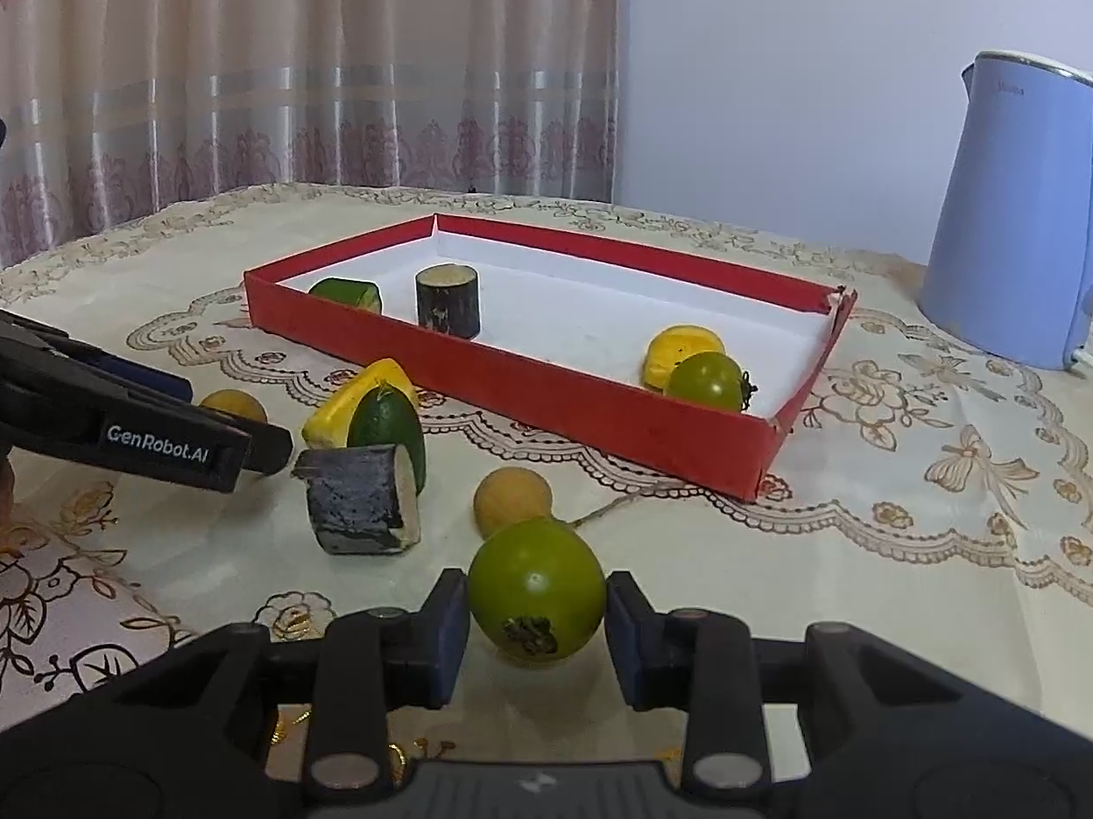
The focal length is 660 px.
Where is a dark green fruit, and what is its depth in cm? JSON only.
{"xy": [388, 417], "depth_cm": 22.6}
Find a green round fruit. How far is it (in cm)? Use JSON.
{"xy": [534, 579], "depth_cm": 13.2}
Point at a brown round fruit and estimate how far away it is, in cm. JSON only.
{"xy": [514, 496], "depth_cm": 20.9}
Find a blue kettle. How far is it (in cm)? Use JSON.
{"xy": [1016, 283], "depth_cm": 37.5}
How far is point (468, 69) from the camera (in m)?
1.131
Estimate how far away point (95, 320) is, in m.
0.398
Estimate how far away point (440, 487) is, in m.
0.245
